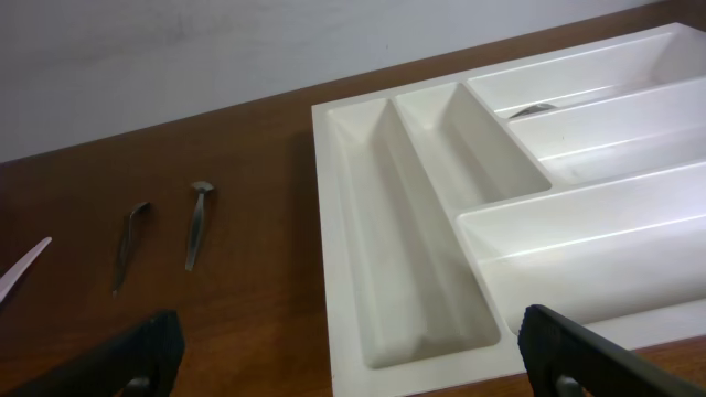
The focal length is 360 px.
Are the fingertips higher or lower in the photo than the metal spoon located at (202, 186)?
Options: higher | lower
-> lower
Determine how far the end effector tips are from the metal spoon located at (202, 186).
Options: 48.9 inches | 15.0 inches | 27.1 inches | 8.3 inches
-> 15.0 inches
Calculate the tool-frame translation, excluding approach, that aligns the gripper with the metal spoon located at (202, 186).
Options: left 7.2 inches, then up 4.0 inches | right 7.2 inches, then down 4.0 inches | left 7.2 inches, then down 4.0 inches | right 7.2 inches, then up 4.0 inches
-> left 7.2 inches, then down 4.0 inches
